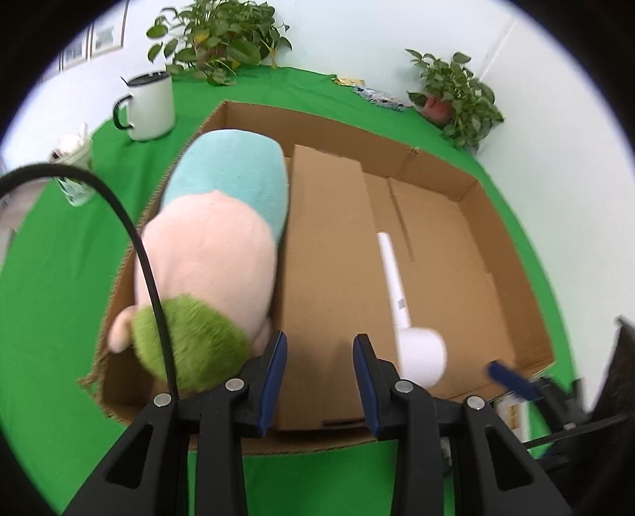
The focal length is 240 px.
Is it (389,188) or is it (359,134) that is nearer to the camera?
(359,134)

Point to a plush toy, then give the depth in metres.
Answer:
[214,254], 0.115 metres

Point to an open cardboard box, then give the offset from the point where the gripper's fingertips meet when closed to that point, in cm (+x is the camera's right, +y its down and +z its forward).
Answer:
[495,222], offset (31.5, -13.0, 21.1)

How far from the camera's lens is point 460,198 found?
42.2 centimetres

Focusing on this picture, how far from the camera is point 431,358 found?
17.6cm

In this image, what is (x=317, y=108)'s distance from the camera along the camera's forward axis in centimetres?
50.9

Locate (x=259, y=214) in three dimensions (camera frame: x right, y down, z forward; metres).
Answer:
(-0.038, -0.039, 0.146)

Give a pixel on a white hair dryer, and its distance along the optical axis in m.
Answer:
(417, 353), 0.171 m

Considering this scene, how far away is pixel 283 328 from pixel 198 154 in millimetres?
136

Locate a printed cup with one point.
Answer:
(81, 192)

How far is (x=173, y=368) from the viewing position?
9.2cm

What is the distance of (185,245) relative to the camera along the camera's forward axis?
0.359ft

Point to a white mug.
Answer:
(148, 105)

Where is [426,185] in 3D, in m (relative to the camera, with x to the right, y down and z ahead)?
(0.200, -0.169, 0.402)

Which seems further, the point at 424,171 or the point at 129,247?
the point at 424,171

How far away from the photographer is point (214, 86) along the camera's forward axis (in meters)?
0.474

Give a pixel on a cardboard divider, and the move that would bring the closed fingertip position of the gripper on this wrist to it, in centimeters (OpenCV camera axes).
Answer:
(329, 246), offset (0.7, -5.7, 5.5)

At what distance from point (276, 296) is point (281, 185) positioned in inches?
3.26

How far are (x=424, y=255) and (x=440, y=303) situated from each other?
0.244 ft

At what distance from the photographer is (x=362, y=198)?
23.3 centimetres

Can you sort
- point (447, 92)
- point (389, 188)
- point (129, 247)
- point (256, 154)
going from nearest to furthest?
point (129, 247), point (256, 154), point (389, 188), point (447, 92)

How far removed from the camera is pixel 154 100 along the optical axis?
0.806 feet

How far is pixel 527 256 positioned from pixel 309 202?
26.30 inches
